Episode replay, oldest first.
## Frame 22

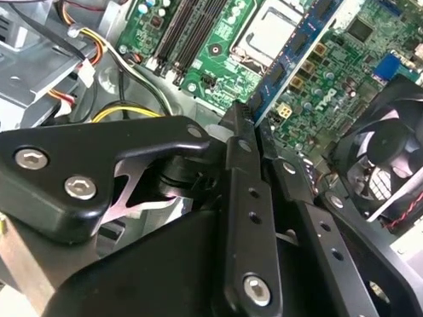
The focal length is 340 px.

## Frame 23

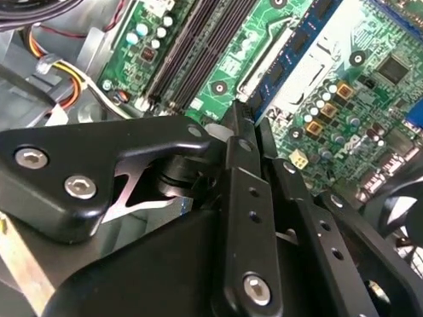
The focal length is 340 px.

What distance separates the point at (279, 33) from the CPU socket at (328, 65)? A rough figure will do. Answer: 44 mm
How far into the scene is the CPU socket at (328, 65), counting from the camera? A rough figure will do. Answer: 243 mm
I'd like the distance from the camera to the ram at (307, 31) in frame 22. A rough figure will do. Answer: 151 mm
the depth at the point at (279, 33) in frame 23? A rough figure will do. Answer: 235 mm
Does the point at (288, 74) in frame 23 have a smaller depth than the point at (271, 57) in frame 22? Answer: yes
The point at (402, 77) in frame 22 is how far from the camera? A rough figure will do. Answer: 261 mm
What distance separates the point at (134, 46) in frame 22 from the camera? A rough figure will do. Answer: 309 mm
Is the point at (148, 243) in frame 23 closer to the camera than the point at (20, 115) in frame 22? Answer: yes
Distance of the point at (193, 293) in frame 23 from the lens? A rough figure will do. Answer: 68 mm
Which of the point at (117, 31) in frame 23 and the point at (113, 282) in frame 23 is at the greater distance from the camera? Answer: the point at (117, 31) in frame 23
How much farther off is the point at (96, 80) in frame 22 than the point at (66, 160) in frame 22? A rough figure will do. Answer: 254 mm
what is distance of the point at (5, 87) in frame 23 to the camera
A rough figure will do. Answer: 194 mm
